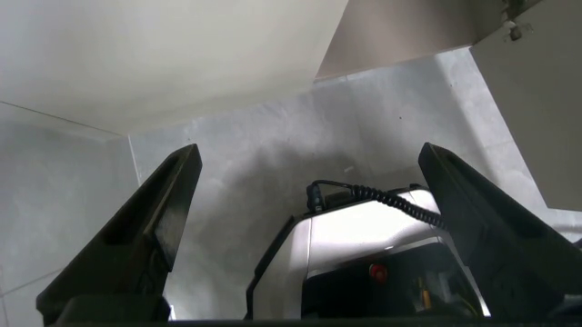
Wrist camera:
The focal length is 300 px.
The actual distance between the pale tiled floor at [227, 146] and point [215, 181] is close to 8.7 cm.
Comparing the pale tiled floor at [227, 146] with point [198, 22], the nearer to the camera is point [198, 22].
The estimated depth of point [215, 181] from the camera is 70.9 cm.
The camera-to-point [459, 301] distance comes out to 48.7 cm.
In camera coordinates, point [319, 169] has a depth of 73.1 cm.
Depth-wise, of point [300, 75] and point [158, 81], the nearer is point [158, 81].
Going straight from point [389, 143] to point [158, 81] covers 56.7 cm.
